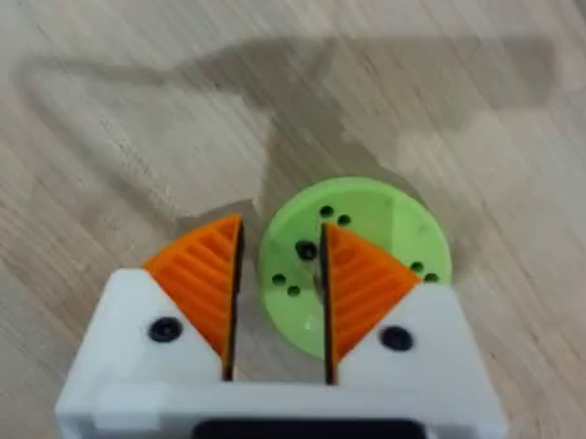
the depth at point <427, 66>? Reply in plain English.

Point <427, 66> appears at a camera distance of 21.4 cm.

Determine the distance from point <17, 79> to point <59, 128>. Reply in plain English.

A straight line from point <17, 79> to point <59, 128> would be 2.7 cm long.

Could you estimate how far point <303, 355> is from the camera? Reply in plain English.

In camera coordinates, point <303, 355> has a depth of 24.5 cm.

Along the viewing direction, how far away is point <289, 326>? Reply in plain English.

Looking through the camera, point <289, 326> is about 20.9 cm away.

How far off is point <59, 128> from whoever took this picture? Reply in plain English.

The camera depth at point <59, 128> is 21.0 cm.

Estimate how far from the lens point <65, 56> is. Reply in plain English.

Seen from the camera, point <65, 56> lies at a depth of 20.3 cm.

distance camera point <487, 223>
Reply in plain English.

The distance from the camera to point <487, 223> is 23.4 cm.

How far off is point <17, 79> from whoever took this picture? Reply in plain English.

The camera's distance to point <17, 79> comes out to 20.4 cm.

